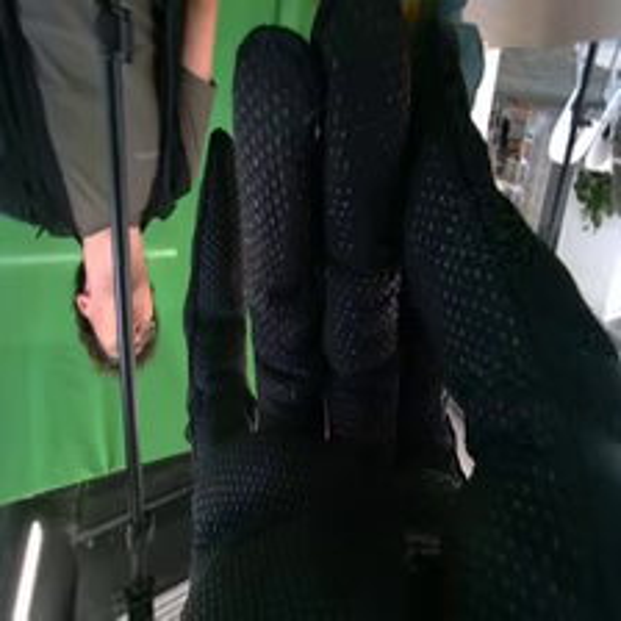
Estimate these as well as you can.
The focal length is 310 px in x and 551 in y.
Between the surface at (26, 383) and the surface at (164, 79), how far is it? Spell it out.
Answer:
one hundred five centimetres
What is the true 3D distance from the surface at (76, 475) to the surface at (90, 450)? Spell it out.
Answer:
eight centimetres
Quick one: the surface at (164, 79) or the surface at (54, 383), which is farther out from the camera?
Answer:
the surface at (54, 383)
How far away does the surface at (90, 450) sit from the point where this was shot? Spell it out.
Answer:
one hundred thirty-nine centimetres
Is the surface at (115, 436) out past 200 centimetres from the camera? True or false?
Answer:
false
